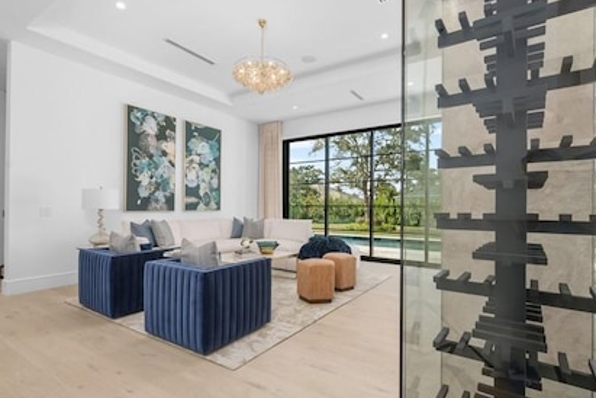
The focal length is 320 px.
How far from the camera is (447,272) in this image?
4.19ft

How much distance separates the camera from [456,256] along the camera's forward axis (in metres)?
1.30

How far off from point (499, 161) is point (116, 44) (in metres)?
4.96

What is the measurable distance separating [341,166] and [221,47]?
361 cm

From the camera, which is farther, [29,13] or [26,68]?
[26,68]

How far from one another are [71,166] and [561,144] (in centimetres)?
529

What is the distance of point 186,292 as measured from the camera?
2.43m

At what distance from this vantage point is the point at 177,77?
5420 mm

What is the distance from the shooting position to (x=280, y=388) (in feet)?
6.40

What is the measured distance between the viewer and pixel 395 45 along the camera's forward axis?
4.44m

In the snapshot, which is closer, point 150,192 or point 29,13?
point 29,13

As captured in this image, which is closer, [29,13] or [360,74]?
[29,13]

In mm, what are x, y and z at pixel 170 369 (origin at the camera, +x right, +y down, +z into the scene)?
(-888, 1188, 2153)

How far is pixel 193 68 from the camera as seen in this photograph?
522cm

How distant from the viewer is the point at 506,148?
1.10 m

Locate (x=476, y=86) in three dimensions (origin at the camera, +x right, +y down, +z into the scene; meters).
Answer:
(0.63, -0.39, 1.18)

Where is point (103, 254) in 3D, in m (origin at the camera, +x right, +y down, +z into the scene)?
(-1.99, 0.58, 3.21)

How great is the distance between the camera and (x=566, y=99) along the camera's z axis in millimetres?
1116

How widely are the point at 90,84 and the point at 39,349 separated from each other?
378 cm

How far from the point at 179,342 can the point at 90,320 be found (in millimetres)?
1224

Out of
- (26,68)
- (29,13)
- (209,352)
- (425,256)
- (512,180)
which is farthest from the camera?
(26,68)

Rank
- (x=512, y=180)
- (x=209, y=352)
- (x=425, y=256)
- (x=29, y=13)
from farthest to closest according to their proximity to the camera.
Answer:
(x=29, y=13)
(x=209, y=352)
(x=425, y=256)
(x=512, y=180)

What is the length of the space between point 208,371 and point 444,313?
1.65 metres
